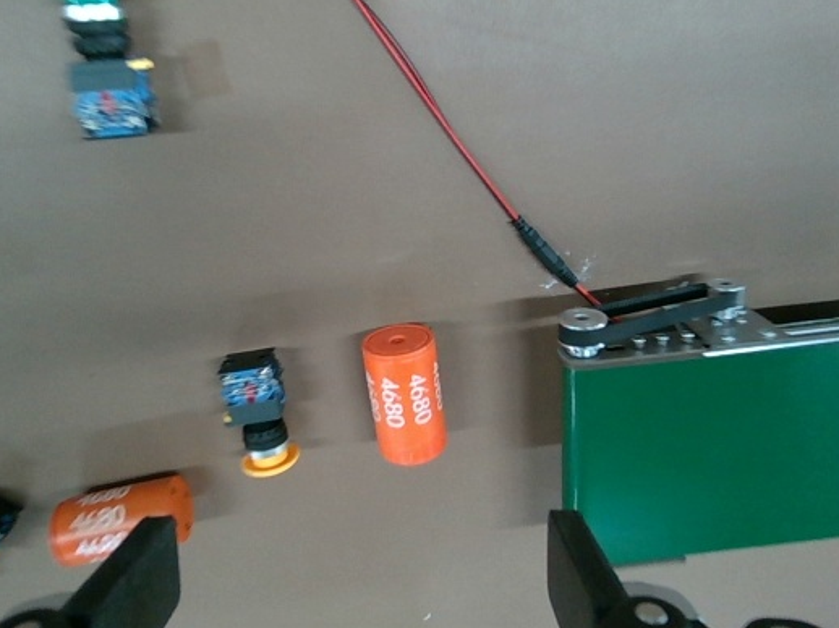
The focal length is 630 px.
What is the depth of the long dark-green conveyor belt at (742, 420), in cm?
42.1
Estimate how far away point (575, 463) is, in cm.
38.4
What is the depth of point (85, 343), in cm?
40.4
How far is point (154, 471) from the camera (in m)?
0.443
